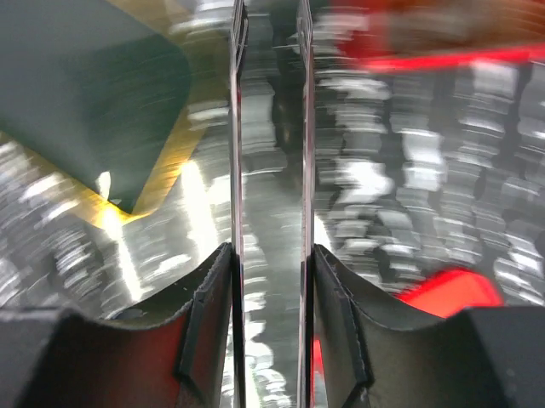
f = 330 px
Input: How far from the camera would you say the surface at (265, 292) is?
A. 14 in
B. 26 in
C. 96 in
D. 50 in
Output: A
Input: How far would I have to move to get from the surface at (265, 292) to the surface at (532, 173) in a straight line?
A. 7 in
B. 16 in
C. 11 in
Output: C
Input: Is the chocolate at (443, 30) more distant from the camera than 20 in?
A. Yes
B. No
Output: B
Input: From the camera, how far is the surface at (532, 173)?
A. 11 in
B. 7 in
C. 19 in
D. 31 in
Output: A
Input: Tell me how far into the scene the surface at (334, 172) sits, measured from the camera.
A. 25 in
B. 12 in
Output: B
Input: Could you tell me how far apart the surface at (339, 226) and the chocolate at (443, 30) really are?
A. 7 in
B. 16 in
Output: A
Input: Depth estimate for the surface at (203, 263), please.
A. 5 in
B. 10 in
C. 15 in
D. 7 in
Output: A
